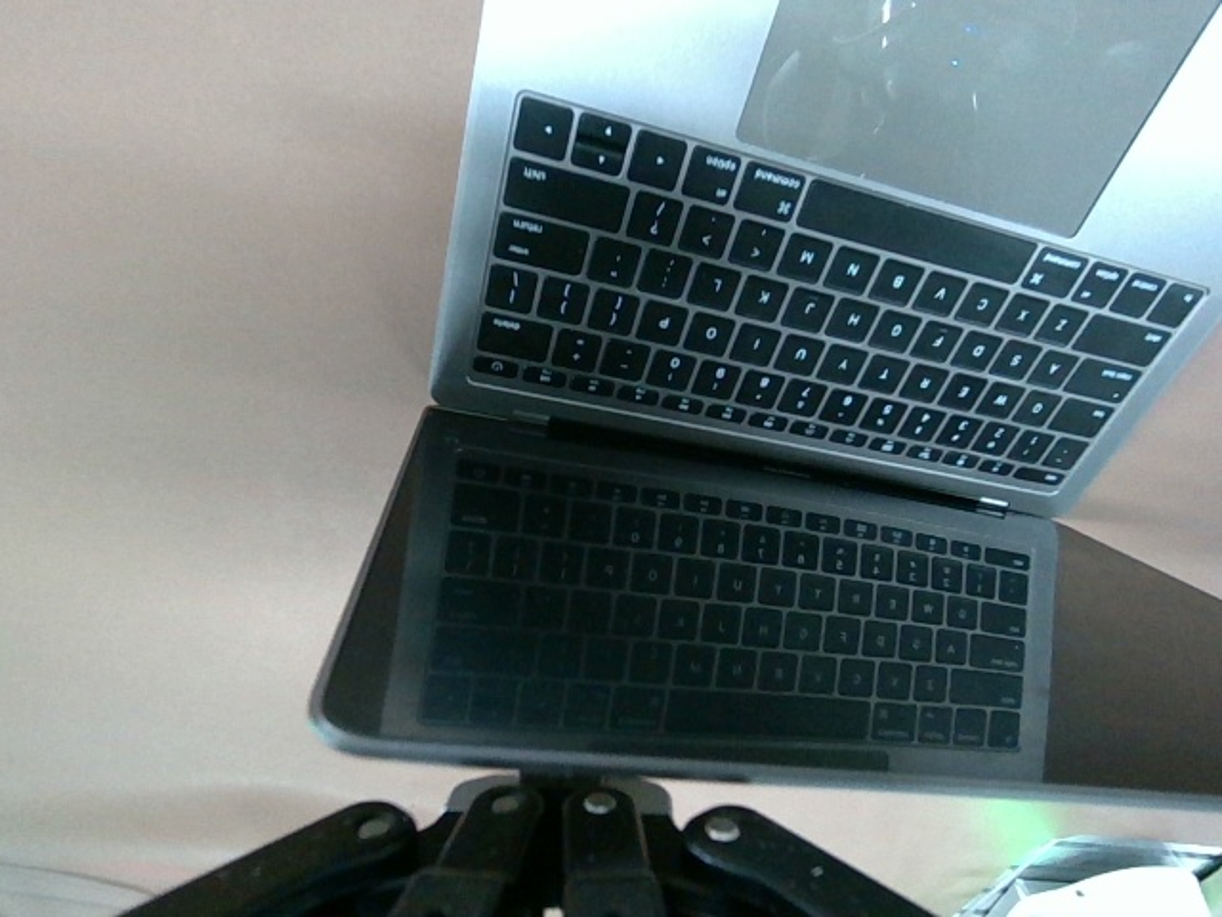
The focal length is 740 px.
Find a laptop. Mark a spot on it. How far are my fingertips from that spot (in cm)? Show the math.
Where the fingertips would meet: pixel (570, 747), depth ≈ 16.4 cm
Laptop: pixel (821, 291), depth ≈ 27.4 cm
Ahead = object depth − fingertip depth = 27.4 − 16.4 = 11.0 cm
Right of the fingertips ≈ 8.6 cm
Down from the fingertips ≈ -12.7 cm
Distance = √(ahead² + right² + down²) = √(11.0² + 8.6² + (-12.7)²) = 18.9 cm
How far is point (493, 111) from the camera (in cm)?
23.0
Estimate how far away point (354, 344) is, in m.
0.277
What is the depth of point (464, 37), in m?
0.221
